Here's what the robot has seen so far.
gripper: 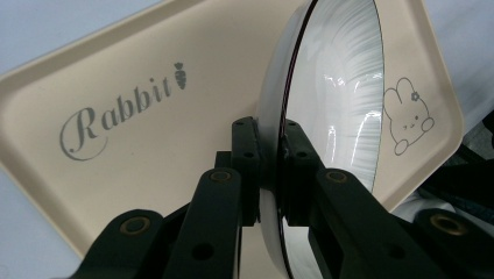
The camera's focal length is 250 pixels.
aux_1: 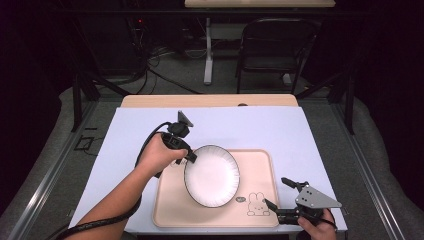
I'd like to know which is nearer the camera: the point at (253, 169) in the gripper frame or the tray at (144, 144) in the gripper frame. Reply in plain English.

The point at (253, 169) in the gripper frame is closest.

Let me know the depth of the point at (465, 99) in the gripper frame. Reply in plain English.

309 millimetres, roughly.

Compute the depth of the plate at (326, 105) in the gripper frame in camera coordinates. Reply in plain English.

187 millimetres from the camera.

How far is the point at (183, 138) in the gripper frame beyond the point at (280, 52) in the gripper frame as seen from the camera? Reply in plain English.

It's 95 millimetres deeper.

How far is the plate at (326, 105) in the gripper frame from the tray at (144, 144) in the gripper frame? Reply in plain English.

approx 137 millimetres

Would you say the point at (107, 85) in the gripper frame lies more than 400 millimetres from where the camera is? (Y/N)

N

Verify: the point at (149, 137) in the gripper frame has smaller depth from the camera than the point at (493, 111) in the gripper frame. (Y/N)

Y

